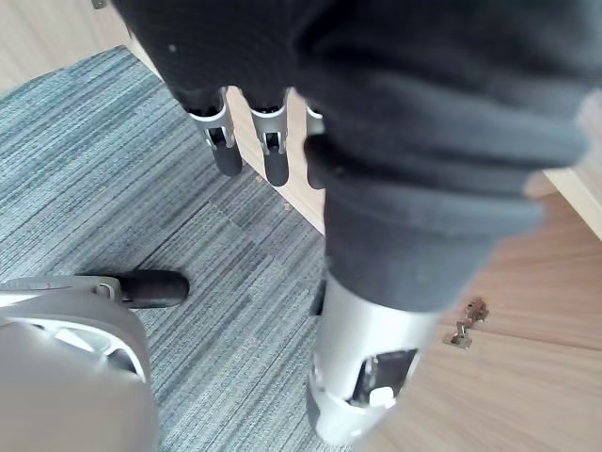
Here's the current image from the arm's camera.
### I'm wondering how far point <46, 295> is from point <116, 342>. I need it in cm.
8.4 centimeters

### Camera-to-point <168, 48> range in cm?
6.2 centimeters

### Now determine: point <241, 278> or point <116, 342>, which is farther from the camera?
point <241, 278>

### Along the viewing direction, how far away is point <560, 266> in cm?
45.6 centimeters

### Pick the farther one: point <46, 295> or point <55, 410>.
point <46, 295>

### camera to point <469, 61> distance pls
I need it in cm.
4.0 centimeters

